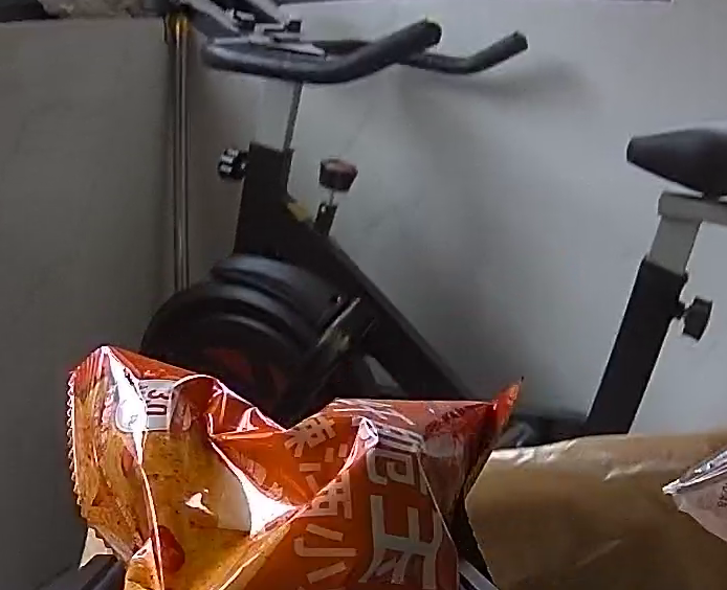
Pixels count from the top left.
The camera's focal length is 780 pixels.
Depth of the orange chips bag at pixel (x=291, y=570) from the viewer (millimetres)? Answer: Approx. 109 millimetres.
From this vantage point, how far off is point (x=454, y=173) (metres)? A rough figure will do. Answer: Approx. 1.29 metres.
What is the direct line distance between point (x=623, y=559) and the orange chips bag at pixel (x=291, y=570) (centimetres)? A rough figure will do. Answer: Approx. 21 centimetres.
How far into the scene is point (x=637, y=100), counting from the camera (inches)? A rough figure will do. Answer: Approx. 44 inches.
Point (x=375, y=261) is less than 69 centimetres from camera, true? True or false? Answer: False.
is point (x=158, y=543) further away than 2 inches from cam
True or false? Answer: True.
